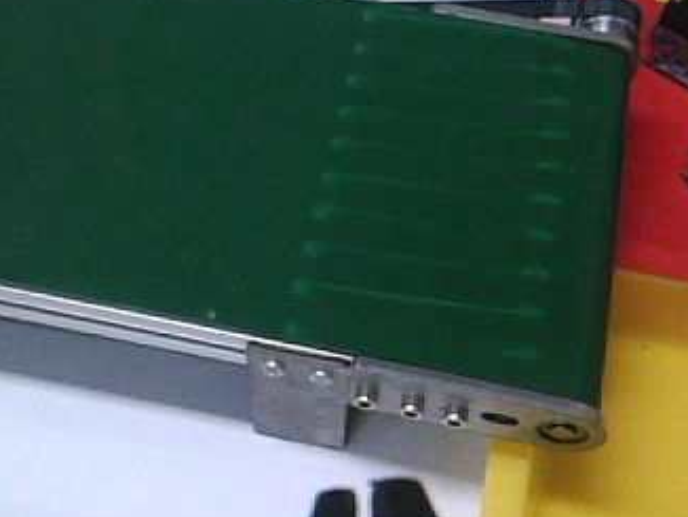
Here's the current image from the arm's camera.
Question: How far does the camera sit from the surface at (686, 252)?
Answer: 39.0 cm.

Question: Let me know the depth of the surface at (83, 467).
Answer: 37.0 cm.

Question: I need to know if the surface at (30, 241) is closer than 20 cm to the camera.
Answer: No.

